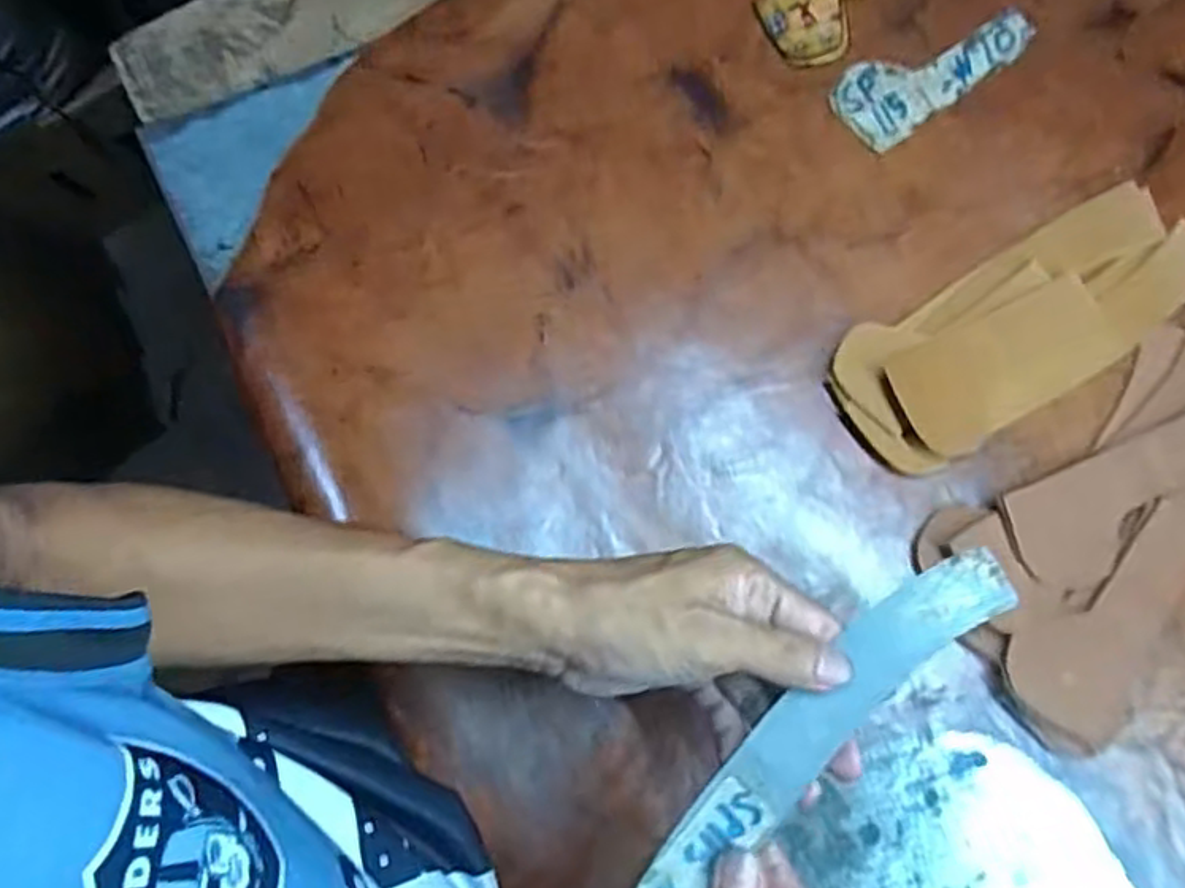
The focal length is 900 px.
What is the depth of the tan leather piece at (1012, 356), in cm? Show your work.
Edge pixels: (905, 420), (1100, 299)
Actual size ≈ 12.5 cm
Size in pixels = sqrt((1100 - 905)^2 + (420 - 299)^2) = 229 px
Depth = focal length * actual size / size in pixels = 900 * 12.5 / 229 = 49.1 cm
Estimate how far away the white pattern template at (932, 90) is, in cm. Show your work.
Edge pixels: (848, 130), (1015, 10)
Actual size ≈ 12.3 cm
Size in pixels = sqrt((1015 - 848)^2 + (130 - 10)^2) = 206 px
Depth = focal length * actual size / size in pixels = 900 * 12.3 / 206 = 53.7 cm
